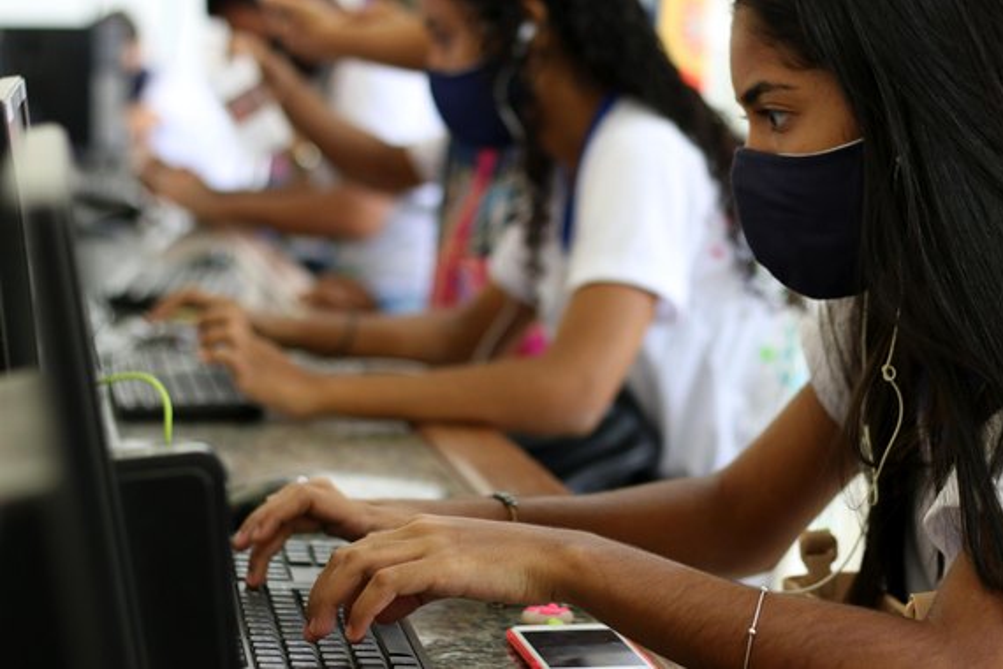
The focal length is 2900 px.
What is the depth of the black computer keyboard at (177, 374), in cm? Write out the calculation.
Opposite edges: (111, 406), (260, 407)
Real size: about 13.1 cm
Size in pixels = sqrt((260 - 111)^2 + (407 - 406)^2) = 149 px
Distance = focal length * real size / size in pixels = 2900 * 13.1 / 149 = 255.0 cm
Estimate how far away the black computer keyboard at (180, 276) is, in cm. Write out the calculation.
Opposite edges: (105, 295), (238, 268)
Real size: about 18.2 cm
Size in pixels = sqrt((238 - 105)^2 + (295 - 268)^2) = 136 px
Distance = focal length * real size / size in pixels = 2900 * 18.2 / 136 = 388.1 cm
